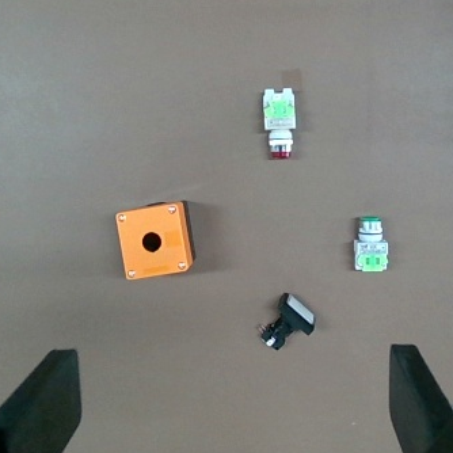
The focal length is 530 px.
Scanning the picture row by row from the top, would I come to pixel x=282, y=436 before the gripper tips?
No.

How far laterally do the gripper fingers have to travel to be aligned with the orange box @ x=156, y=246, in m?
Left 0.120 m.

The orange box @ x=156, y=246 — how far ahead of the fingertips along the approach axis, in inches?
16.7 in.

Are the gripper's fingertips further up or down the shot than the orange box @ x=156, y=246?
Down.

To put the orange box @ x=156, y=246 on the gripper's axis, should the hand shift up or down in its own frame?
Down.

